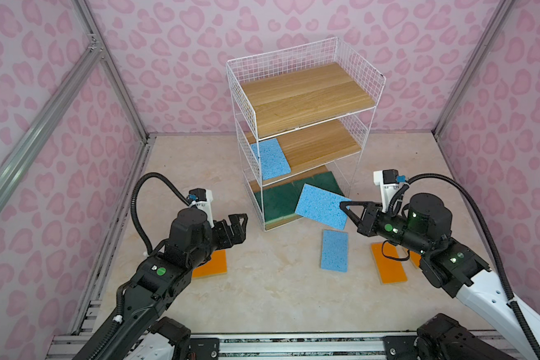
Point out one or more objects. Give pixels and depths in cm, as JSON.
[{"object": "blue sponge", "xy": [273, 161], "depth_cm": 80.4}, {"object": "white wire wooden shelf rack", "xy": [298, 111], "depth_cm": 70.0}, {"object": "aluminium base rail", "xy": [365, 354], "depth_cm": 76.0}]
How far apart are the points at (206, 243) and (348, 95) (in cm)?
46.9
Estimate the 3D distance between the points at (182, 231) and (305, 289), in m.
0.455
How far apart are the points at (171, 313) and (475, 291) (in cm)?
70.7
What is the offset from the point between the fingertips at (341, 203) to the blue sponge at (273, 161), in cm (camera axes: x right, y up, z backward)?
-16.0, 9.8, -8.0
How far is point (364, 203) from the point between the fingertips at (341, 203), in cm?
6.6
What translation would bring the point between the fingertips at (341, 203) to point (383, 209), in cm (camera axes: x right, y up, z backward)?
6.9, 0.0, 8.5
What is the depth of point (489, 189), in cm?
100.3
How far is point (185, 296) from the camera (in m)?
0.841
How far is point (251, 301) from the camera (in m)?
0.835
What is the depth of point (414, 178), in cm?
64.9
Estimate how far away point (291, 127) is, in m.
0.673
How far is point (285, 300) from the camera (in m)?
0.834
